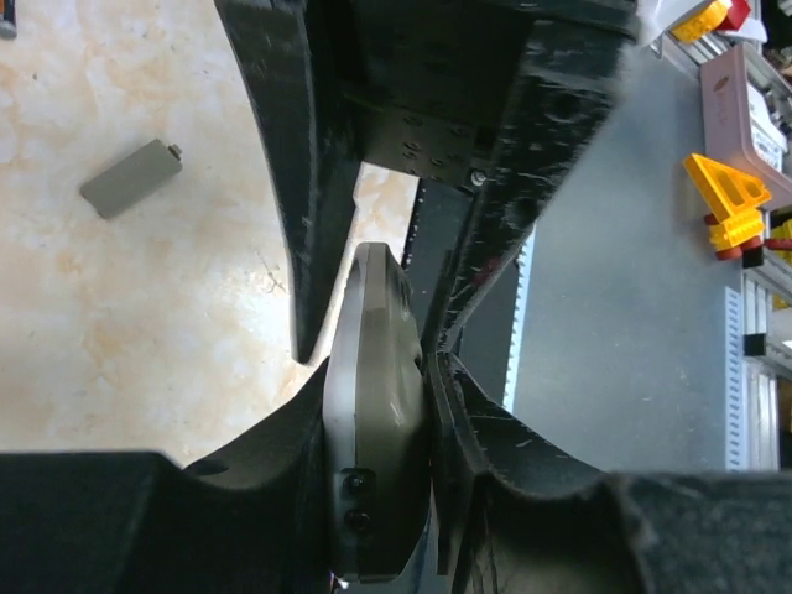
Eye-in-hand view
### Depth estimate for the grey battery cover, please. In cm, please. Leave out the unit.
32.0

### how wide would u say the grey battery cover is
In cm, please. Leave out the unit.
2.7

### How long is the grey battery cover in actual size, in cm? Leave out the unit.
6.1

